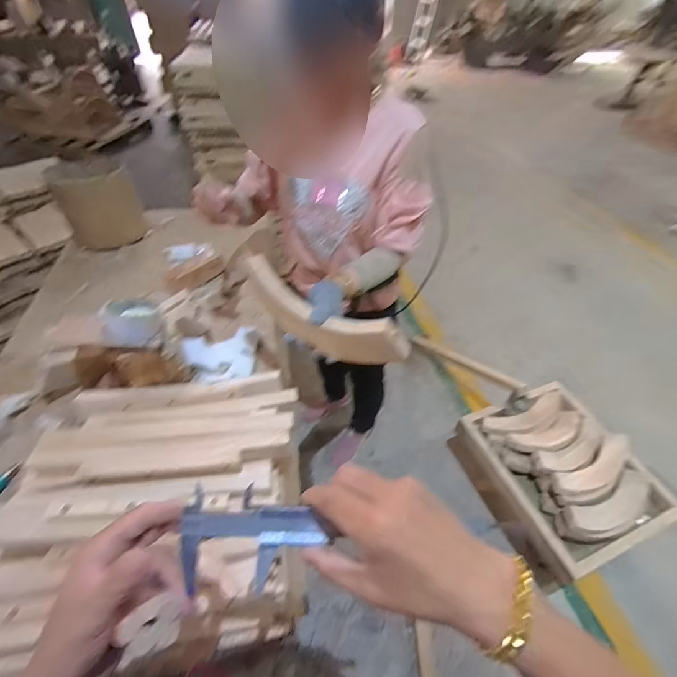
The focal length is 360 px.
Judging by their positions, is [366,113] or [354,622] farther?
[354,622]

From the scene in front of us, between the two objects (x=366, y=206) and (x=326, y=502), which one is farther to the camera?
(x=366, y=206)

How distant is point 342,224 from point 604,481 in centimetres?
112.1

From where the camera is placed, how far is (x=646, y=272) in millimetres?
2231

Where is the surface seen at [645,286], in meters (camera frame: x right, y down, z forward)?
(1.877, -0.318, 2.198)

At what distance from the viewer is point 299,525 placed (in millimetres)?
260

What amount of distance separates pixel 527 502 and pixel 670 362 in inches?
57.67

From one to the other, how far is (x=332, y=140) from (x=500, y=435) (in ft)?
3.523

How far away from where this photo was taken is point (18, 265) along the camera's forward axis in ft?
5.392

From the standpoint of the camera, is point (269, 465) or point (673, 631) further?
point (673, 631)

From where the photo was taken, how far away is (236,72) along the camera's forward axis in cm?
54.4

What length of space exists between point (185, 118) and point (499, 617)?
6.210ft

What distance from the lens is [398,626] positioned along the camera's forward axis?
3.704 feet

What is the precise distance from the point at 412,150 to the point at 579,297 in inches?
90.62

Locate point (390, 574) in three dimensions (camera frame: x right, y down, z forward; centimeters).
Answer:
(3.1, 14.0, 21.3)

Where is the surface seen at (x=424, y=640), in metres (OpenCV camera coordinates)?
(0.260, 0.914, 1.086)

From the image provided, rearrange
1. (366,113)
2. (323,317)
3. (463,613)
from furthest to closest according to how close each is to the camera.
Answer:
(366,113), (323,317), (463,613)

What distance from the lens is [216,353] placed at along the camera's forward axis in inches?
30.87

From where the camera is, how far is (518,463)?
1.182 metres

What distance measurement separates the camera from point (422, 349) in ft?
5.997

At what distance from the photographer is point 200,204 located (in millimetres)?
625

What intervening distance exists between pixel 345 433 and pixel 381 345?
1.035 meters

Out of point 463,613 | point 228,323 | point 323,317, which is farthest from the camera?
point 228,323
